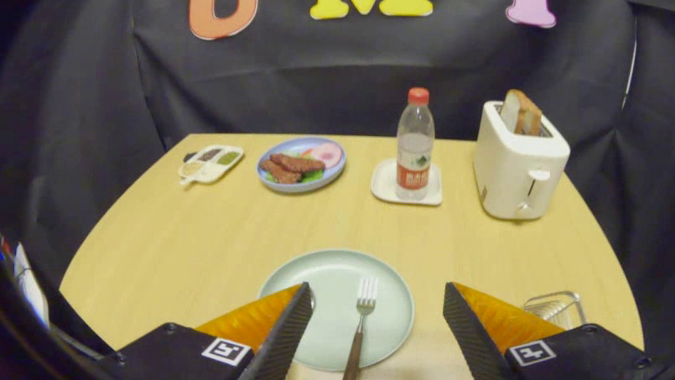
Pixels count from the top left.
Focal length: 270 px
[request] Compute the depth of the small white square coaster in camera coordinates.
[reply] The small white square coaster sits about 537 mm away.
[request] Give a pixel on a small white tray, and its distance along the optical axis in millimeters.
[reply] (211, 163), 644 mm
[request] What's the z-distance of the pale green plate from the camera?
[reply] 375 mm from the camera.
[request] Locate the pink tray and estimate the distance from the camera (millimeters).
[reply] This image doesn't seem to have a pink tray in it.
[request] Where in the image can you see the wooden worktop?
[reply] (174, 247)
